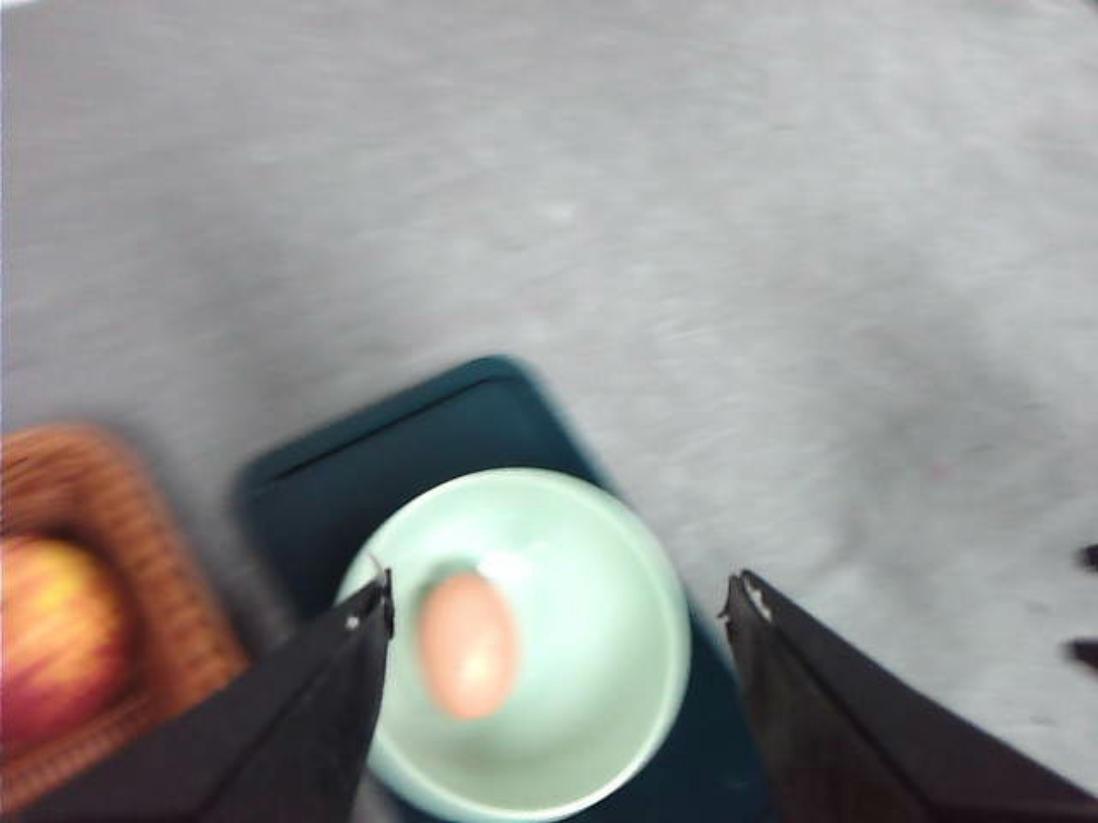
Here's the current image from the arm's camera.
Question: From the camera's view, which side of the red apple should you push, right or left, to slide it toward the egg at (467, 621)?
A) right
B) left
Answer: B) left

Question: An arrow drawn on the photo from the red apple to the egg at (467, 621) points which way horizontally, right or left?
A) right
B) left
Answer: A) right

